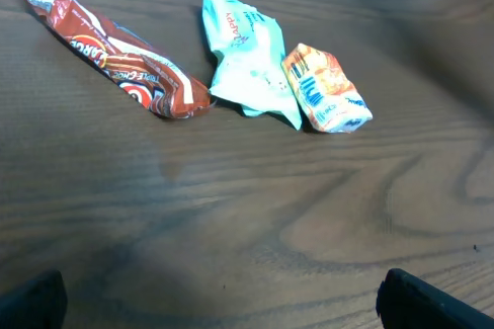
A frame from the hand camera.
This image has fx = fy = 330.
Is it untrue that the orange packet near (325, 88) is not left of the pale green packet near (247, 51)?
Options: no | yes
no

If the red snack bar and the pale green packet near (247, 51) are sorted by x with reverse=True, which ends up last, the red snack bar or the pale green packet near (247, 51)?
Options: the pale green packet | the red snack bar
the red snack bar

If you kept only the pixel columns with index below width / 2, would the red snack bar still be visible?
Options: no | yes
yes

